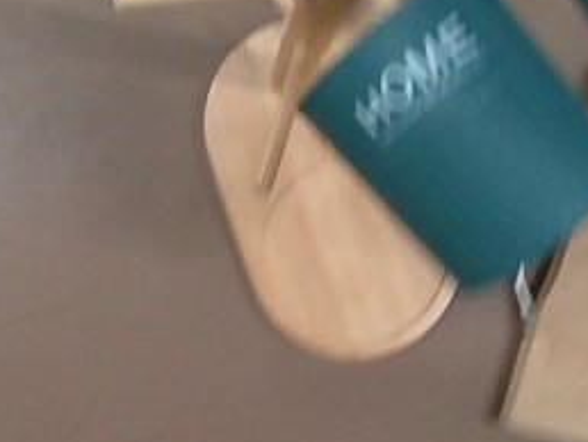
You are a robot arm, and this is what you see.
How far from the cup at <463, 124> is point <434, 292>? No need to be exact.
292mm
I'm wondering how far point <436, 76> is from point <518, 402>. No need to be exact.
336mm
how far away is the cup at <463, 124> from the camera in this shot
No need to be exact.
296mm
